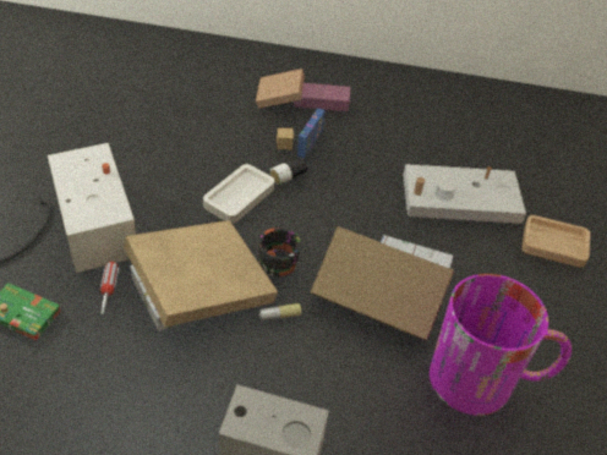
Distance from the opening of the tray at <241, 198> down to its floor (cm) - 1 cm
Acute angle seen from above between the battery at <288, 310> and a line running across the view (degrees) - 14 deg
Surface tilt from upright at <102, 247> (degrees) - 0 deg
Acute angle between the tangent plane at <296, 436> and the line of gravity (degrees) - 90 deg
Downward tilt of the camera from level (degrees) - 46 deg
